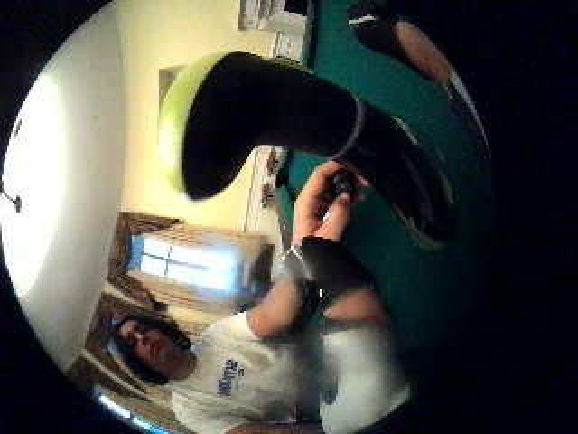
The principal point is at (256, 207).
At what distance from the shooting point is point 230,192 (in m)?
2.453

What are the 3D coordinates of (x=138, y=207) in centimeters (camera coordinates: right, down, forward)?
(-246.6, -1.1, 235.7)

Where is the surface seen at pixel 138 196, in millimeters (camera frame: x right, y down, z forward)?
(-2436, -235, 2322)

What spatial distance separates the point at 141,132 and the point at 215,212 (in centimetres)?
224.5

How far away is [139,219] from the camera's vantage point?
7.089 feet

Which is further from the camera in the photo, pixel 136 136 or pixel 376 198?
pixel 136 136

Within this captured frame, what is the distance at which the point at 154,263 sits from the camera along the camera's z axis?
230.6 centimetres

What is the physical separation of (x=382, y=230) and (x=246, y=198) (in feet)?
7.789

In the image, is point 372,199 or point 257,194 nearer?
point 372,199

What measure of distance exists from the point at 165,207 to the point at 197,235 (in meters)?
0.893

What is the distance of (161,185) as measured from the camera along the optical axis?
2.347 meters

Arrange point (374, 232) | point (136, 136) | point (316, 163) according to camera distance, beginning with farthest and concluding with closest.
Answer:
point (136, 136)
point (316, 163)
point (374, 232)

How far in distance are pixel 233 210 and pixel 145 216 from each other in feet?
5.850

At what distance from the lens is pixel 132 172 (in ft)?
7.266

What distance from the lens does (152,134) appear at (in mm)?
2093

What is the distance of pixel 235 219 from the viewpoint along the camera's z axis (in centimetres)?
255.5

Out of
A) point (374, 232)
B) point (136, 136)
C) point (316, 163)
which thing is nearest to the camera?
point (374, 232)

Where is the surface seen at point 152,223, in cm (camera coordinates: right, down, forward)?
(-189.7, 28.9, 217.5)

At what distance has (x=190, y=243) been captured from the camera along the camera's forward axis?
2343 millimetres

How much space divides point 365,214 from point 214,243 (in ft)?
8.059

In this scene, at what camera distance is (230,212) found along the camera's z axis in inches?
99.27

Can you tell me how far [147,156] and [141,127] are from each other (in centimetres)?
62.9

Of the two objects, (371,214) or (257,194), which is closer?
(371,214)
